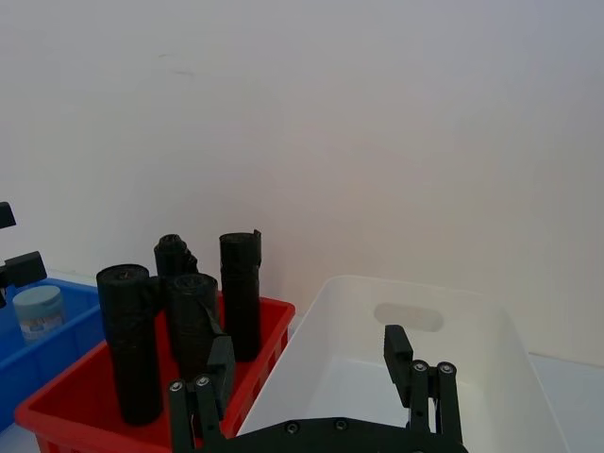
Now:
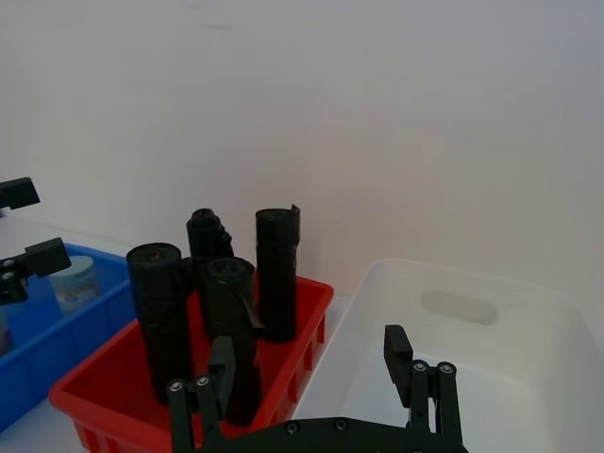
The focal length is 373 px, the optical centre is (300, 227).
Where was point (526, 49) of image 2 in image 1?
[447, 91]
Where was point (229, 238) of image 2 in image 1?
[195, 260]
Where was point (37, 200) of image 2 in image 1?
[13, 222]
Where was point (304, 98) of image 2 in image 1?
[263, 133]
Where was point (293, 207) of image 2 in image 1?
[255, 231]
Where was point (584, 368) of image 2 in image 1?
[511, 359]
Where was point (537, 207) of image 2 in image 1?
[470, 224]
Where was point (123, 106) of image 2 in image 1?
[92, 142]
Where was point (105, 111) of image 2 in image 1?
[74, 147]
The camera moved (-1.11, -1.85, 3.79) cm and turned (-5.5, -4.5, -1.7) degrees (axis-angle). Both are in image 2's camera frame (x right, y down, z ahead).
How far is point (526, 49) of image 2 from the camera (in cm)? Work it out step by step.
Same point in image 1: (447, 91)
Lens distortion: small
Corrected for the turn = (447, 91) rotated by (5.5, 4.5, 1.7) degrees = (494, 48)
Parallax in x = 494 - 526 = -32 px
Pixels from centre = 494 - 300 = 194 px
Depth = (focal length * move right - pixels from centre * move ahead) / parallax = (373 * (-1.11) - 194 * 3.79) / (-32) = (-414.03 - 735.26) / (-32) = -1149.29 / (-32) = 35.9 cm
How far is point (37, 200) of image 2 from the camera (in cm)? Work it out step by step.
Same point in image 1: (13, 222)
Lens distortion: small
Corrected for the turn = (13, 222) rotated by (5.5, 4.5, 1.7) degrees = (56, 180)
Parallax in y = 180 - 200 = -20 px
Pixels from centre = 180 - 227 = -47 px
Depth = (focal length * move down - pixels from centre * move ahead) / parallax = (373 * (-1.85) - (-47) * 3.79) / (-20) = (-690.05 - (-178.13)) / (-20) = -511.92 / (-20) = 25.6 cm
